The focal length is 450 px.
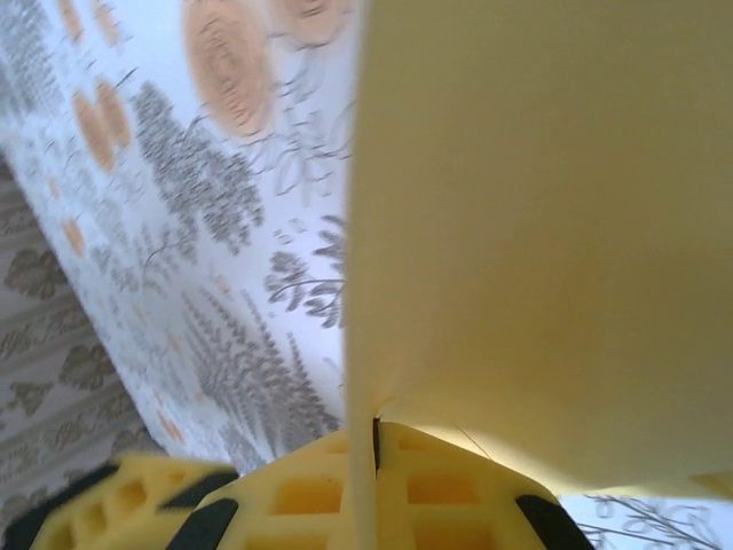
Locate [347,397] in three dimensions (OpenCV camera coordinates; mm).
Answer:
(-7, 39, 144)

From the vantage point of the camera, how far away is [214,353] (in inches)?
9.15

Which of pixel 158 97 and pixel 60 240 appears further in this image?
pixel 60 240

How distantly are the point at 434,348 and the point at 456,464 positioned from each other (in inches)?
1.29

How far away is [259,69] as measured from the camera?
10.9 centimetres

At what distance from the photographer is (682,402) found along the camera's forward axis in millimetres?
67

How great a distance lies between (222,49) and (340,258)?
0.063m

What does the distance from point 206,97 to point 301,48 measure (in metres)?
0.049

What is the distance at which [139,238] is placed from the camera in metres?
0.243

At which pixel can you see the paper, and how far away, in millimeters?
(538, 230), 73 millimeters

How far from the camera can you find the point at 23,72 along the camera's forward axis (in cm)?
27.2

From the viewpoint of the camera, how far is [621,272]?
67 millimetres

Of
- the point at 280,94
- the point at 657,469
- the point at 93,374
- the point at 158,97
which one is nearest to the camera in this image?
the point at 657,469

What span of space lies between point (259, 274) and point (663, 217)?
0.406ft

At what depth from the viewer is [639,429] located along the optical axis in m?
0.074

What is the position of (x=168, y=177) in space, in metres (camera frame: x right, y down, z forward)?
(-0.080, -0.039, 0.178)

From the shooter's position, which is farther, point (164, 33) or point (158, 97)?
point (158, 97)

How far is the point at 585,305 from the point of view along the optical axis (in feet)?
0.237
